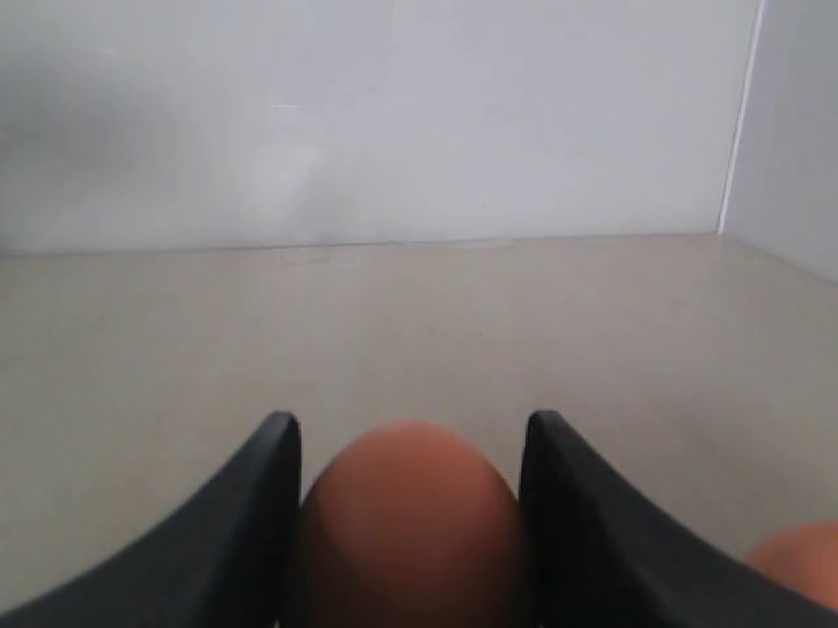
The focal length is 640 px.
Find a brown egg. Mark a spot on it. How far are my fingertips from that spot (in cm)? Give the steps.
Where the fingertips would meet: at (414, 457), depth ≈ 12.0 cm
Brown egg: at (411, 537), depth ≈ 9.4 cm
Ahead = object depth − fingertip depth = 9.4 − 12.0 = -2.6 cm
Right of the fingertips ≈ 0.0 cm
Down from the fingertips ≈ 0.4 cm
Distance = √(ahead² + right² + down²) = √((-2.6)² + 0.0² + 0.4²) = 2.6 cm
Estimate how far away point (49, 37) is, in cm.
51.0
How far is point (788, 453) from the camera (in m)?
0.302
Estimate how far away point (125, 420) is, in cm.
32.6
